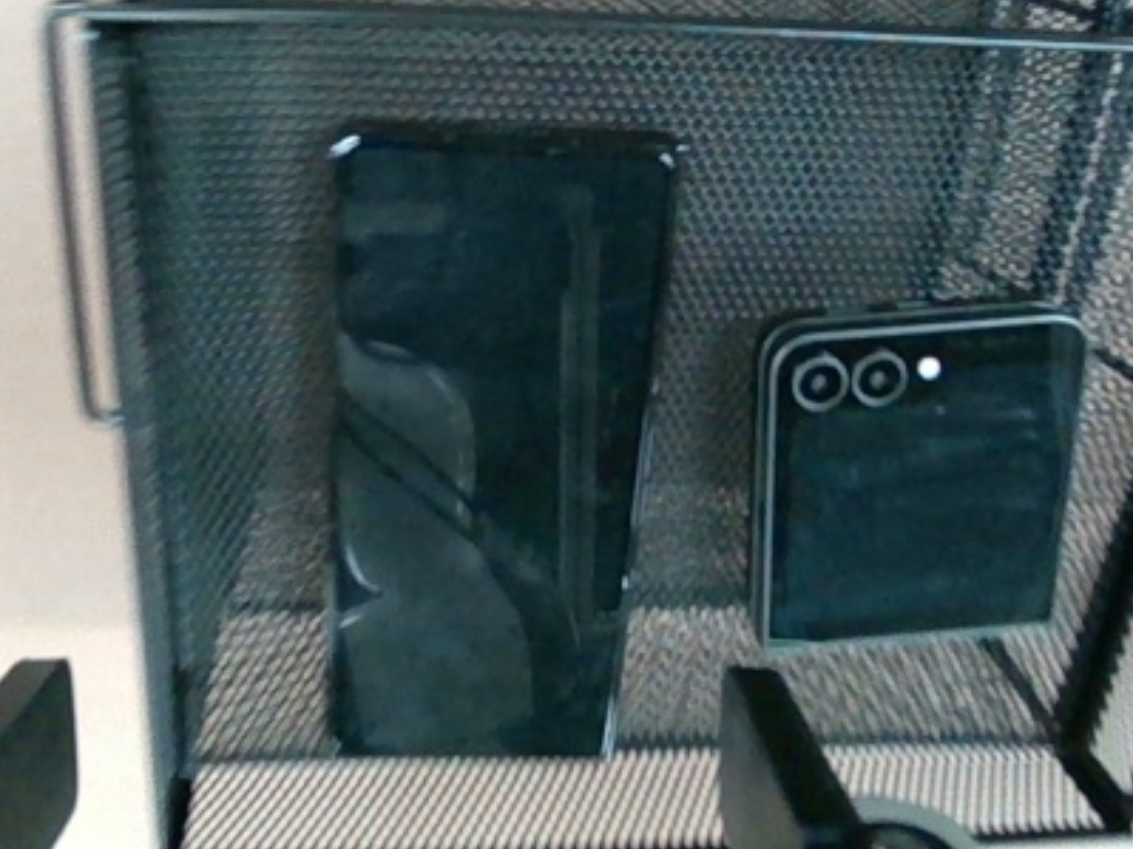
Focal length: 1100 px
> Estimate the phone at x=912, y=461's real width, not how big it looks in the image.
7.2 cm
